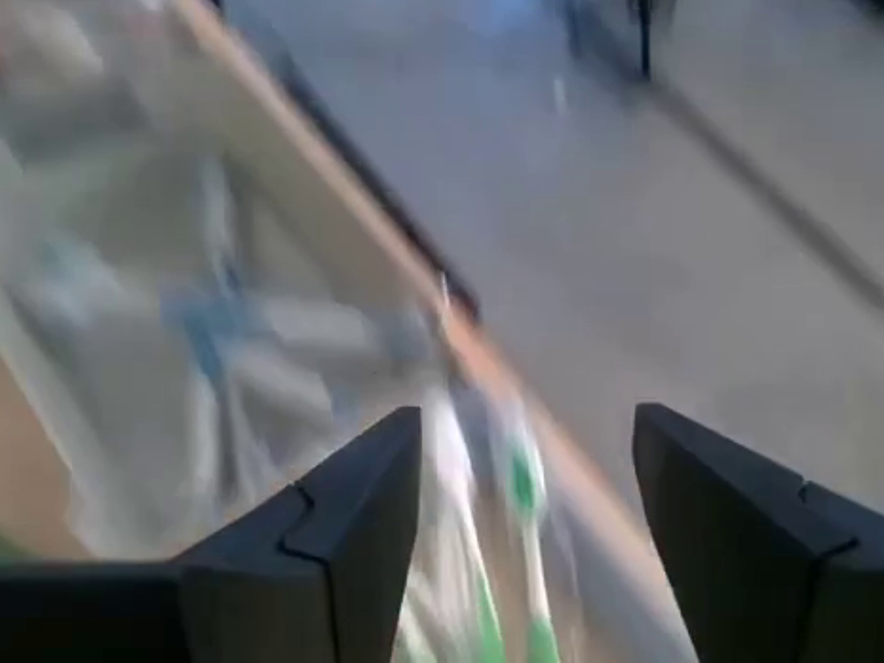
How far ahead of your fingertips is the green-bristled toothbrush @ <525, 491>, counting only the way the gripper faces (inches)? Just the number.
3
